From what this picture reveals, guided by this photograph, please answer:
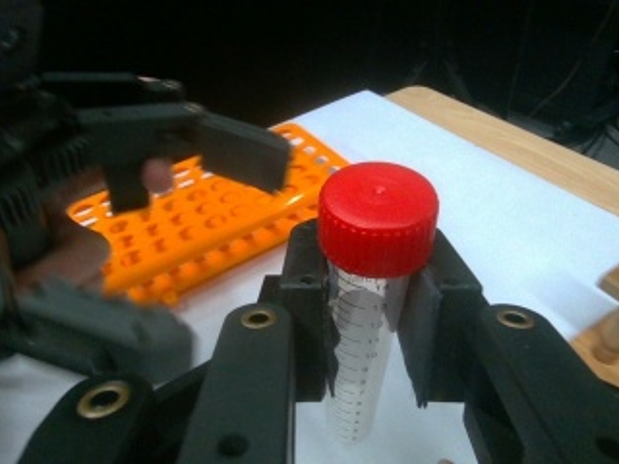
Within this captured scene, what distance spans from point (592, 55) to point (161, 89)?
153.0 centimetres

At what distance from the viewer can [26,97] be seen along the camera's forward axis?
0.493 feet

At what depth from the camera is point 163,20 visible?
0.882 metres

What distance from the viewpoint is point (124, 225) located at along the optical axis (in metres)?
0.353

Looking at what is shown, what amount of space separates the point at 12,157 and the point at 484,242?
331 mm

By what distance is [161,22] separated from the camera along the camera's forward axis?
0.881 meters

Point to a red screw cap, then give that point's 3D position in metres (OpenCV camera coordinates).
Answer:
(380, 221), at (0.010, -0.002, 0.060)

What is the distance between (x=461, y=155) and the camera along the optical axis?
1.492ft

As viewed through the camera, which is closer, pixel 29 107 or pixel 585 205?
pixel 29 107

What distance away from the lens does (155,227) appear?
34.5 cm

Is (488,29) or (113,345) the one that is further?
(488,29)

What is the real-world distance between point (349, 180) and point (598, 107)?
5.972 ft

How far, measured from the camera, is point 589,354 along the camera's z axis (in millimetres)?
256

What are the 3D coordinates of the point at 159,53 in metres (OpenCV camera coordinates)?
(-0.321, -0.384, 0.906)

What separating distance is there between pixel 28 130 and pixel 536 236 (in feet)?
1.184

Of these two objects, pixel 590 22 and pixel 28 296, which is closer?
pixel 28 296

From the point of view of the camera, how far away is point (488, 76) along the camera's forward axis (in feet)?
4.807

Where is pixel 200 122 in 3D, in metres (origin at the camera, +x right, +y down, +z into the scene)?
(-0.043, -0.043, 0.166)
